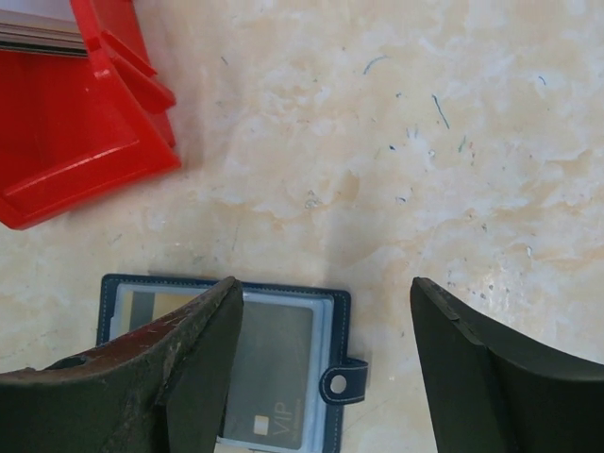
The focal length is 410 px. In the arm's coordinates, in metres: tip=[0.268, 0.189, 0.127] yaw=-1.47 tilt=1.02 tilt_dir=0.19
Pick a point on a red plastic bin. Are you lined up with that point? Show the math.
Red plastic bin: pixel (54, 122)
Where the gripper would land if lowered straight down: (356, 286)
Gap right in the image ≈ -0.219 m
Gap up in the image ≈ 0.117 m
Image right, in the arm's axes = (cos(yaw), sin(yaw)) = (cos(-1.47), sin(-1.47)) = (0.101, -0.995)
Image up, in the arm's axes = (-sin(yaw), cos(yaw)) = (0.995, 0.101)
Move = gap right · image right + gap up · image up = -0.219 · (0.101, -0.995) + 0.117 · (0.995, 0.101) = (0.094, 0.230) m
Goal = tip + move = (0.268, 0.189) + (0.094, 0.230) = (0.362, 0.419) m
Length of the move = √(0.094² + 0.230²) = 0.248 m
Lined up (within 0.02 m)? 0.248 ≥ 0.02, so no
